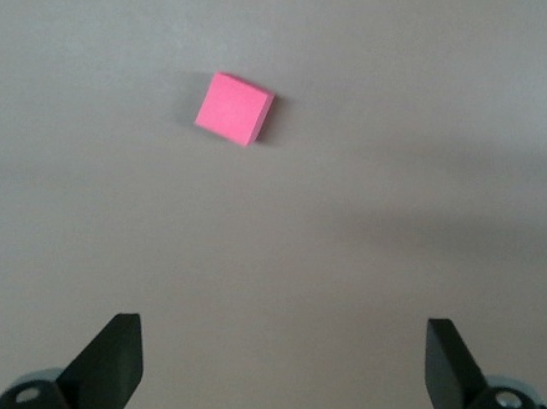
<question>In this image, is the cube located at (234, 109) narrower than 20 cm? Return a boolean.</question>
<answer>true</answer>
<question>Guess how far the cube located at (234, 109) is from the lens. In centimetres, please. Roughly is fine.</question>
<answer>50 cm</answer>
